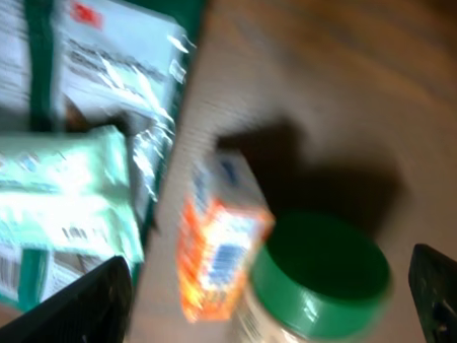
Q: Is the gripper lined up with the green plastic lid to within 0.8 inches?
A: nope
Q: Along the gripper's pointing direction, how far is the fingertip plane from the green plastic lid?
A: 1.6 inches
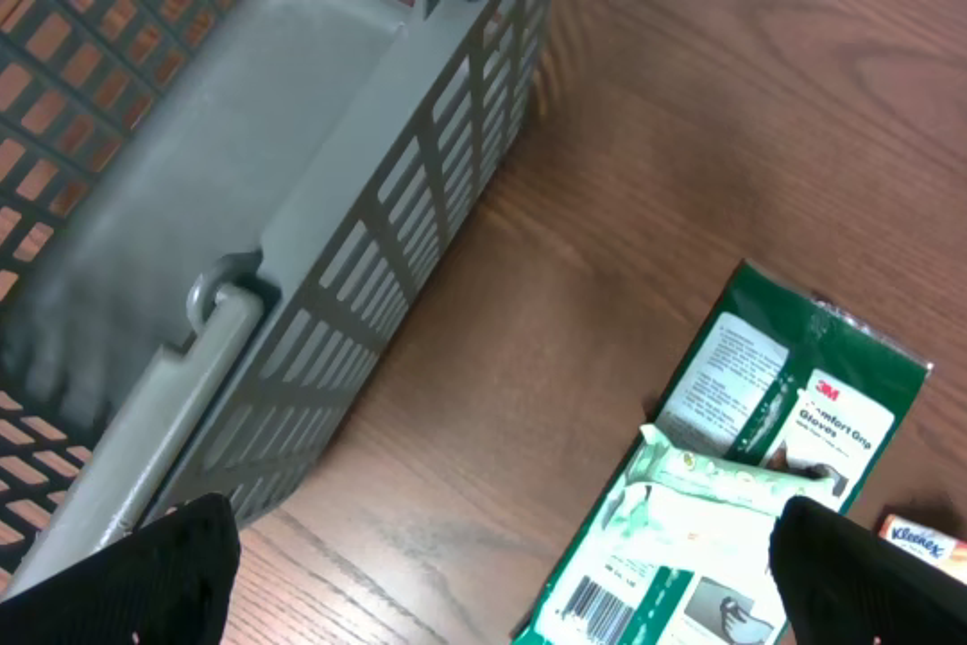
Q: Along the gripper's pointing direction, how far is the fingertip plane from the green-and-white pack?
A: 9.8 inches
